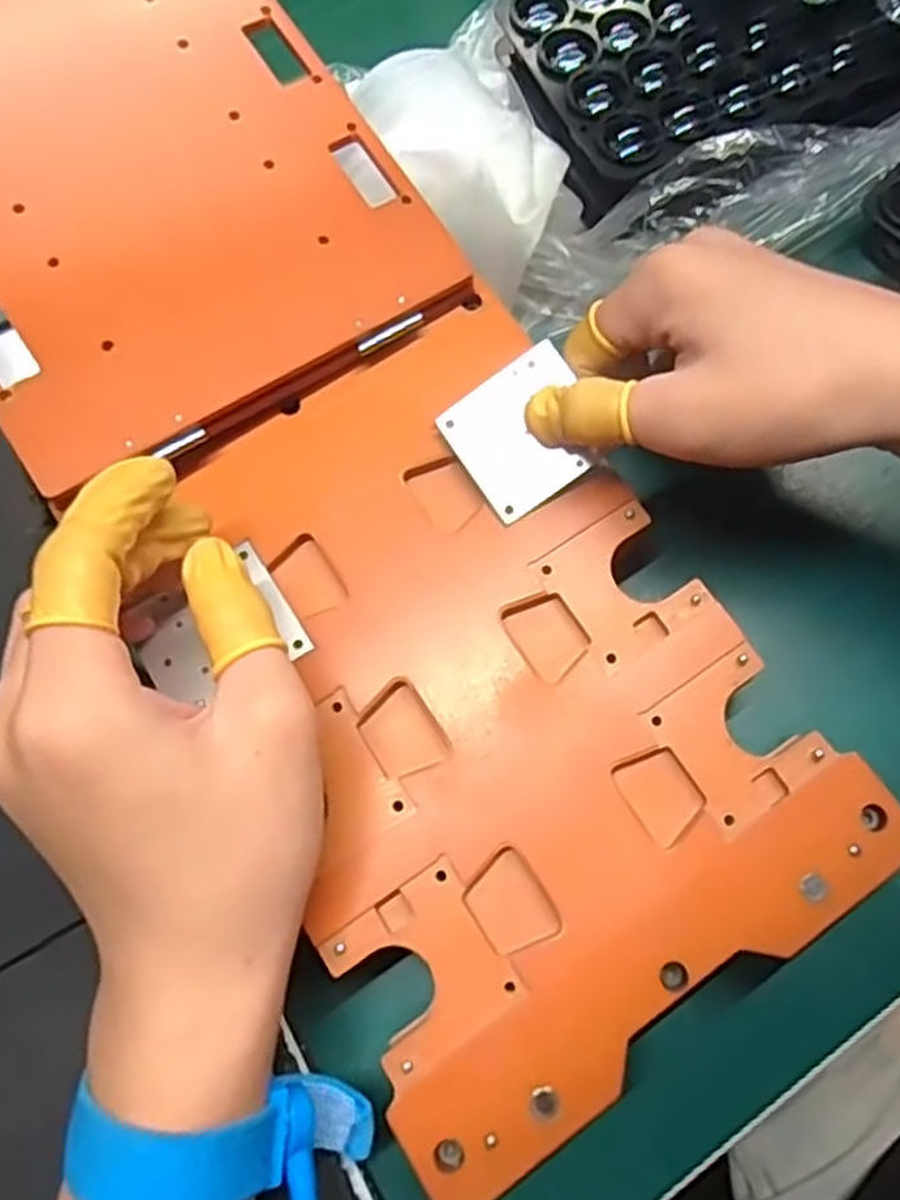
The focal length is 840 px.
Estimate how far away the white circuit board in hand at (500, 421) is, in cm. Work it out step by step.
Endpoints: (453, 454), (573, 371)
True span ≈ 4.9 cm
Span in pixels = sqrt((573 - 453)^2 + (454 - 371)^2) = 146 px
Depth = focal length * true span / span in pixels = 840 * 4.9 / 146 = 28.2 cm
